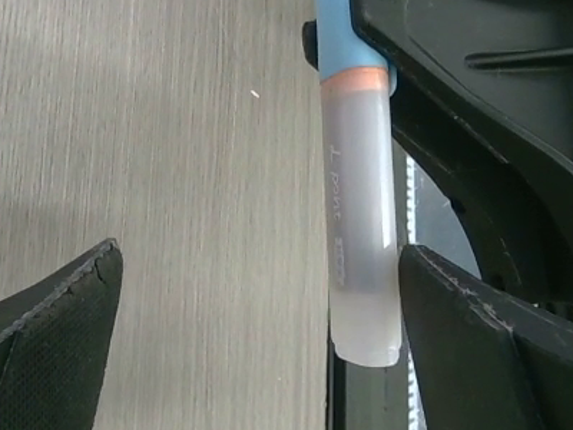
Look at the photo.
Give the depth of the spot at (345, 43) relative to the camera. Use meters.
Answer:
about 0.150m
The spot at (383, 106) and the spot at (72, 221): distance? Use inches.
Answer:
about 6.9in
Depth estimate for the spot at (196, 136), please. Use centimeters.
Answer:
about 33.5cm
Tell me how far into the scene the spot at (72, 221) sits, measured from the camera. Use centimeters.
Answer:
about 26.7cm
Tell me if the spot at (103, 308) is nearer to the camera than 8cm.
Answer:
no
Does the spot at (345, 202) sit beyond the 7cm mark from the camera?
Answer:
yes
